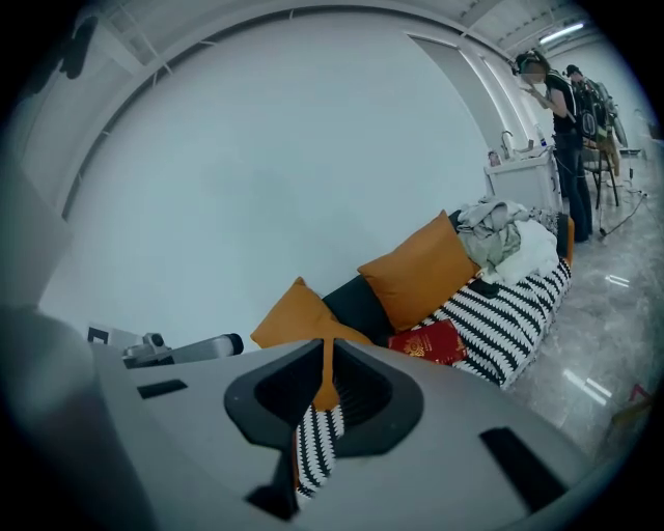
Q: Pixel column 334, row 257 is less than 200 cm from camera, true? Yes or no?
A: Yes
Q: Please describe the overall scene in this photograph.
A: The photograph shows a room with a pale wall and a shiny floor, seen through a wide-angle lens with a gripper in the foreground. A couch with a black-and-white patterned cover holds cushions, a red item with gold markings and a heap of crumpled fabric. Two people are standing in the background beyond a white cabinet.
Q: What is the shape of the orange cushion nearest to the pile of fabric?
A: Roughly square
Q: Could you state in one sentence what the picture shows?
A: The picture shows a gripper facing a couch with cushions and crumpled fabric on it, with people standing in the background.
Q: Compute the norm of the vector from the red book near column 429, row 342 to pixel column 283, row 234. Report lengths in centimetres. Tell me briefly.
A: Roughly 76.9 cm.
